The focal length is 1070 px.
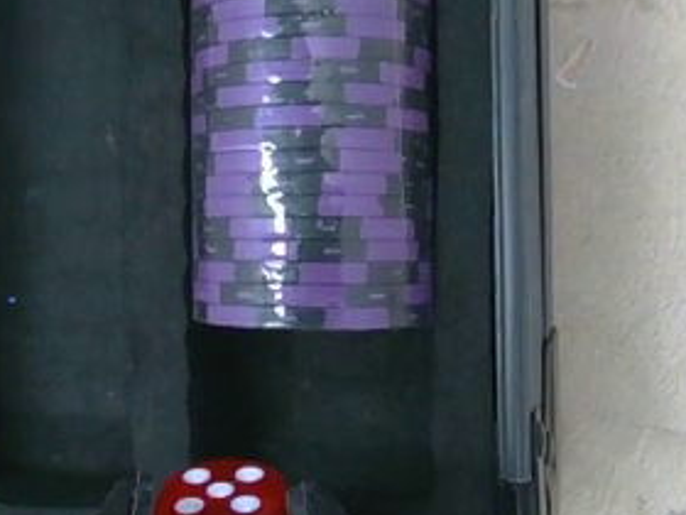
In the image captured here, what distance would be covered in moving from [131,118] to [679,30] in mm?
107

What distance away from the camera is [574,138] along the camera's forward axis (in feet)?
0.70

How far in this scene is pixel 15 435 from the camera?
208 millimetres

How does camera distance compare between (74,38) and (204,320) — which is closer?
(204,320)

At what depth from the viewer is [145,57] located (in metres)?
0.18

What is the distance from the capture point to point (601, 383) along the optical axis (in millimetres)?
214

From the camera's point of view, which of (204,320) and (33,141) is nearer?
(204,320)

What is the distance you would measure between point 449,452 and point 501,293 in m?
0.03

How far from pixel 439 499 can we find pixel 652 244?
7.3 cm

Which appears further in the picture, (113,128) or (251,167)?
(113,128)

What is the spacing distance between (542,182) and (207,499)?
0.07m

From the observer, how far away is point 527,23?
16.6cm

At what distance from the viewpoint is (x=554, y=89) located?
0.707ft

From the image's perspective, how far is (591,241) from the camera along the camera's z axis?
0.703ft

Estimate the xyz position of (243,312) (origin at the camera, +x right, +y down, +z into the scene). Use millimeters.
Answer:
(-15, 8, 160)

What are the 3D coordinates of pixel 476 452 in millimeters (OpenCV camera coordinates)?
(20, 30, 168)

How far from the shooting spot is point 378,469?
187mm

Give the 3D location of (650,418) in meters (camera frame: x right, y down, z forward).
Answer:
(0.058, 0.031, 0.212)

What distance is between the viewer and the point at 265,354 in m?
0.19

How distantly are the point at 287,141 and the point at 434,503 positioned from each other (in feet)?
0.20

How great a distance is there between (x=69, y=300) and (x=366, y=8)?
88mm
